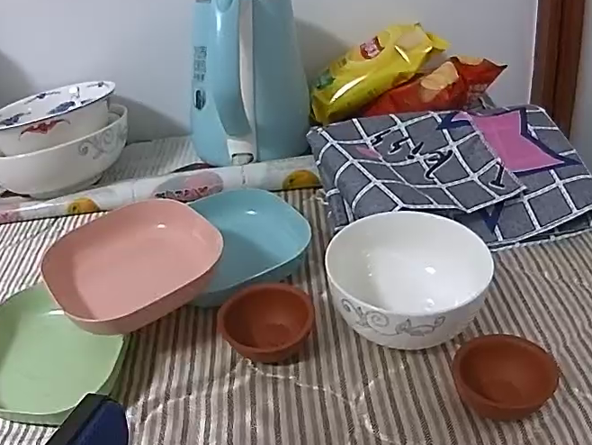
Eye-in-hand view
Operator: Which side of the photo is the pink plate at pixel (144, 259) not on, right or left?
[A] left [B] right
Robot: B
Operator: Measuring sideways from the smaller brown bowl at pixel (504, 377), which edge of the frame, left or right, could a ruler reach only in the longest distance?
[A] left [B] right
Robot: A
